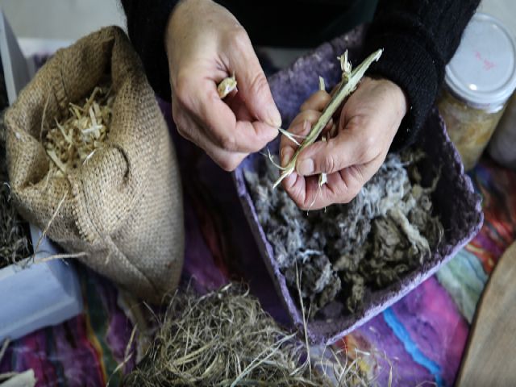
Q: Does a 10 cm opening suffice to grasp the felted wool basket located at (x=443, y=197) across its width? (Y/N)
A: N
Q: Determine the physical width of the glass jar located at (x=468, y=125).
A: 9 cm
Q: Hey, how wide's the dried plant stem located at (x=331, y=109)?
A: 1 cm
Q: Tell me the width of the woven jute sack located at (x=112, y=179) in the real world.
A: 18 cm
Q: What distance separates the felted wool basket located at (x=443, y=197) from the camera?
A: 98 cm
